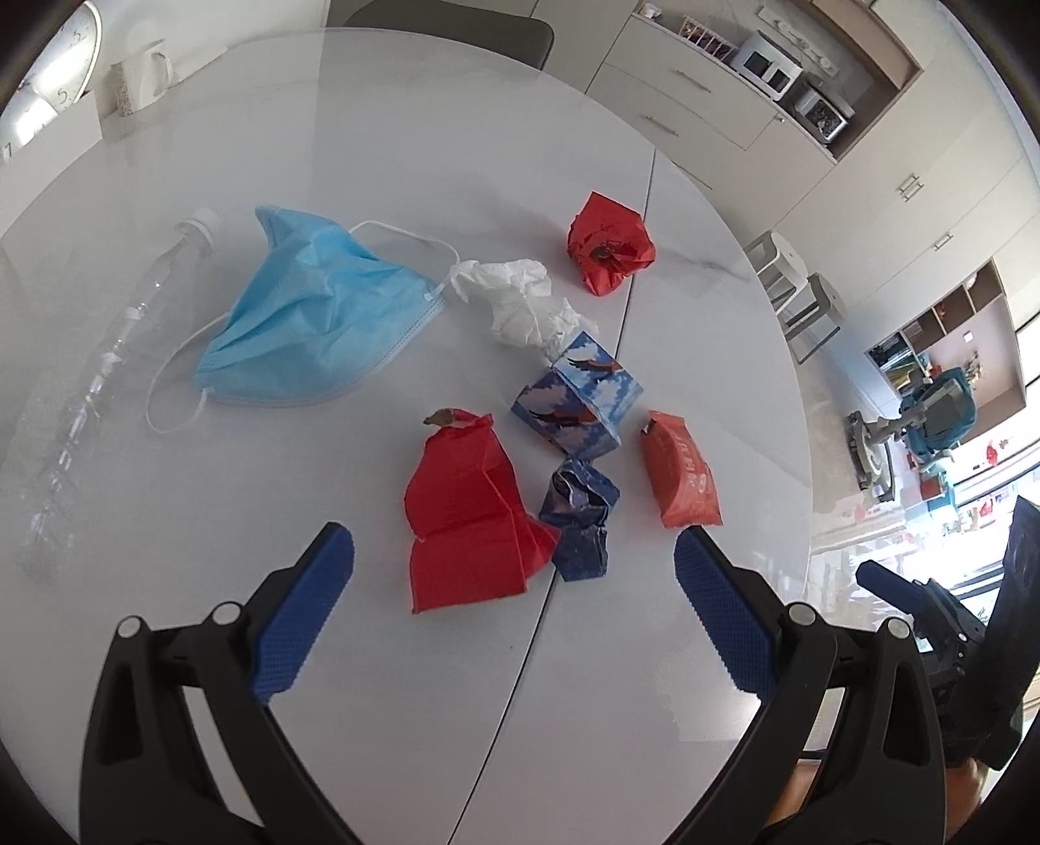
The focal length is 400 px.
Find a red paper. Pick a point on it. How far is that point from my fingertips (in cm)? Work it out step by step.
Where the fingertips would meet: pixel (513, 528), depth ≈ 13.1 cm
Red paper: pixel (468, 514), depth ≈ 15.9 cm
Ahead = object depth - fingertip depth = 15.9 - 13.1 = 2.8 cm
Right of the fingertips ≈ -1.8 cm
Down from the fingertips ≈ 0.2 cm
Distance = √(ahead² + right² + down²) = √(2.8² + (-1.8)² + 0.2²) = 3.3 cm
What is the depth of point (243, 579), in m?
0.142
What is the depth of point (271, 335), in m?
0.150
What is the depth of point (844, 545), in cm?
148.4
